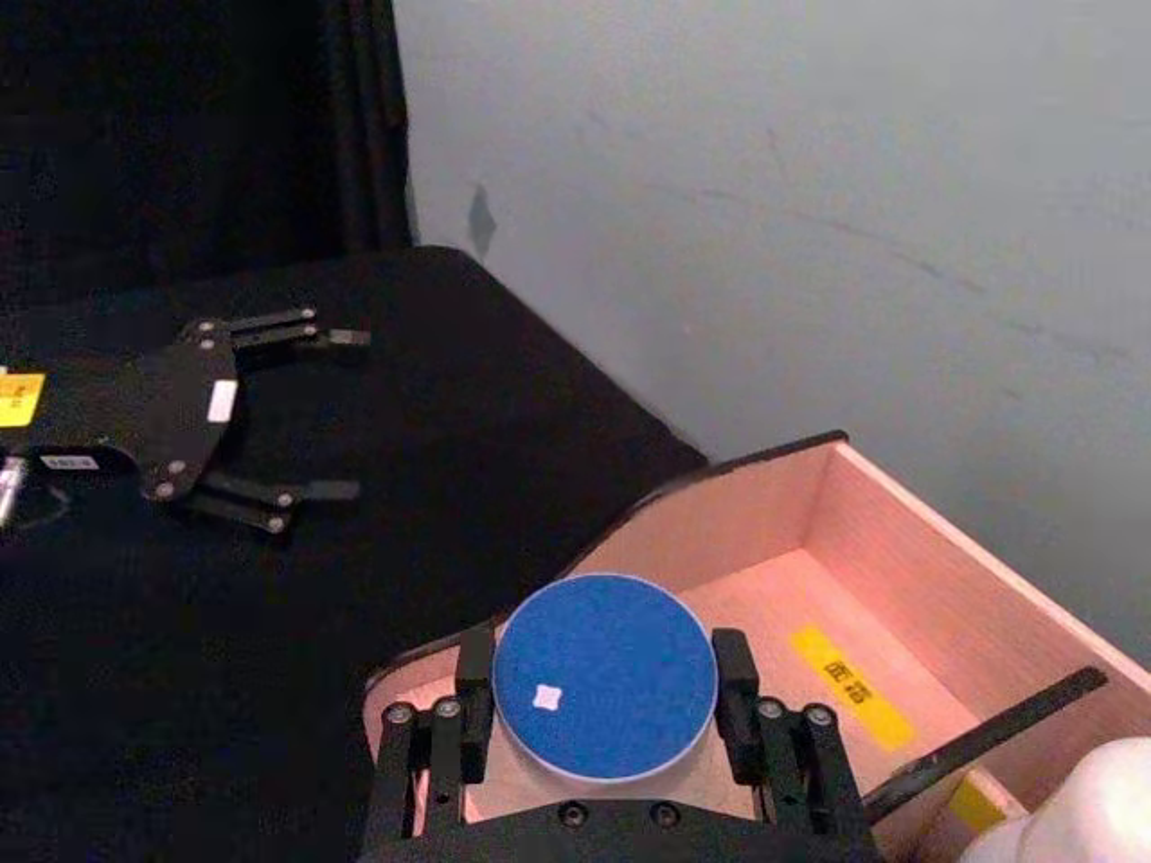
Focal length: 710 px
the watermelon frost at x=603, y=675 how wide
4.7 centimeters
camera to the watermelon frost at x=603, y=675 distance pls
14.7 centimeters
